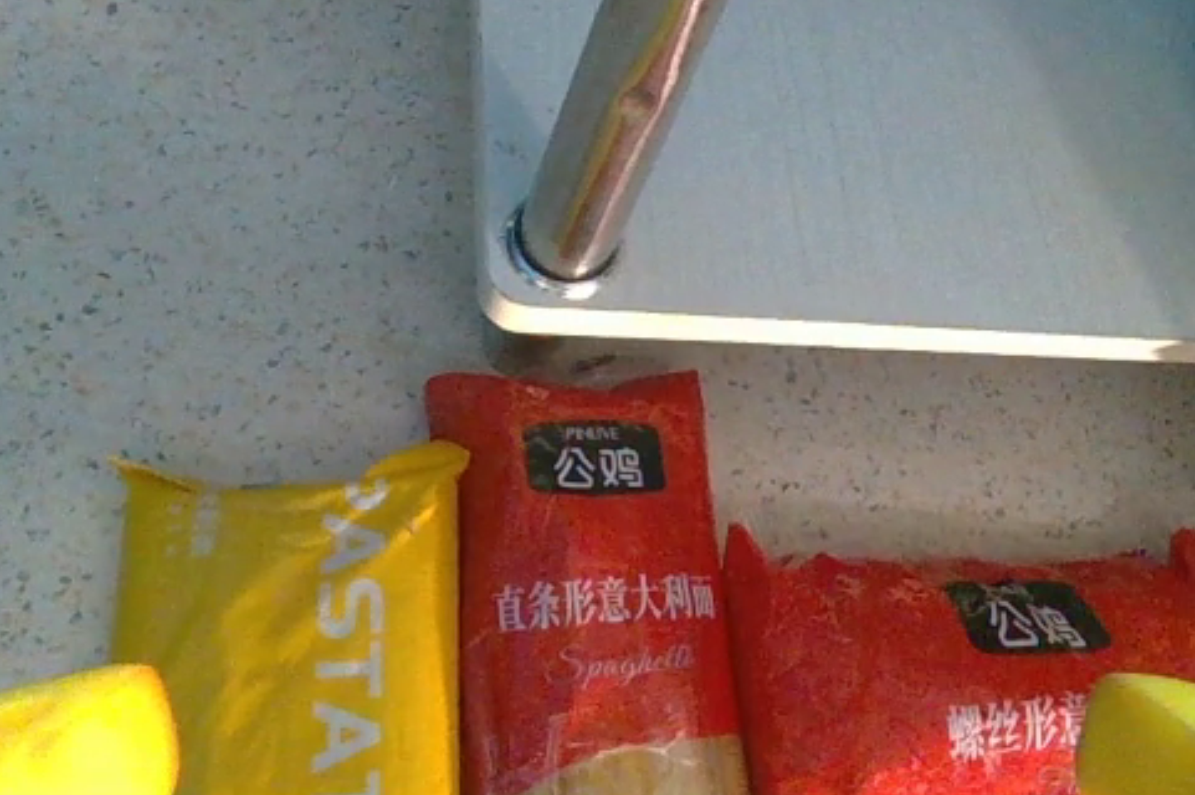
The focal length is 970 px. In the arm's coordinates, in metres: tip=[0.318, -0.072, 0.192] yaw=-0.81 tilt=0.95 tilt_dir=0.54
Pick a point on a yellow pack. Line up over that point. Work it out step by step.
Yellow pack: pixel (291, 612)
Spot straight below the gripper: (431, 781)
Gap right in the image ≈ -0.038 m
Gap up in the image ≈ 0.037 m
Image right, in the arm's axes = (cos(yaw), sin(yaw)) = (cos(-0.81), sin(-0.81)) = (0.689, -0.724)
Image up, in the arm's axes = (-sin(yaw), cos(yaw)) = (0.724, 0.689)
Move = gap right × image right + gap up × image up = -0.038 × (0.689, -0.724) + 0.037 × (0.724, 0.689) = (0.001, 0.053) m
Target = tip + move = (0.318, -0.072) + (0.001, 0.053) = (0.319, -0.019) m
Length of the move = √(0.001² + 0.053²) = 0.053 m
Lined up already (within 0.02 m)? 0.053 ≥ 0.02, so no
